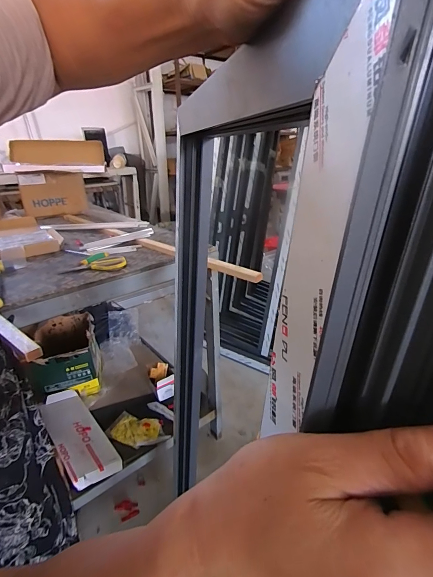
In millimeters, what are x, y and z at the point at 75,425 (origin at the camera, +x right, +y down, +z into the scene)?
(-521, 509, 1172)

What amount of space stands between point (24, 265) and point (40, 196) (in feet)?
2.27

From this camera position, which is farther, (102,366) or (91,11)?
(102,366)

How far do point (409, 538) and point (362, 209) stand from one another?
106 millimetres

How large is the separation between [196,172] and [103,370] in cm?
123.1

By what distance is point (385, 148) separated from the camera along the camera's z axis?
100 mm

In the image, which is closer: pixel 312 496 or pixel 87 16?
pixel 312 496

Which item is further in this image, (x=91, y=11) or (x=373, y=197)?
(x=91, y=11)

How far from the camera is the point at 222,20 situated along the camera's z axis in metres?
0.17

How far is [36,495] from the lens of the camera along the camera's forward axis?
2.043 ft

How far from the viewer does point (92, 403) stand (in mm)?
1344

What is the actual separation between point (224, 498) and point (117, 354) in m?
1.60

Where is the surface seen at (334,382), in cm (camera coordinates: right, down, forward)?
(5.1, 4.1, 13.7)

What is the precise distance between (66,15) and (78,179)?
4.301 ft

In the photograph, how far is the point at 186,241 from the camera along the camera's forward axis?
2.114 ft

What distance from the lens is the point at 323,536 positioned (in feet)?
0.35

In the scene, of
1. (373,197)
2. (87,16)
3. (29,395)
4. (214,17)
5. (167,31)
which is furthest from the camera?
(29,395)

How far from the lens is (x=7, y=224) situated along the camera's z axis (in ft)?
4.12

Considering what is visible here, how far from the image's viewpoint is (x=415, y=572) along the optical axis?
96 mm

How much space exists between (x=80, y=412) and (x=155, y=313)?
1.12 m

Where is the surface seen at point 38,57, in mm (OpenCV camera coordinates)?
(-142, -185, 253)

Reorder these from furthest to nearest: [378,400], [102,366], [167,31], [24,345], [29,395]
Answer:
[102,366], [29,395], [24,345], [167,31], [378,400]

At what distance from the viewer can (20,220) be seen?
1.29 metres
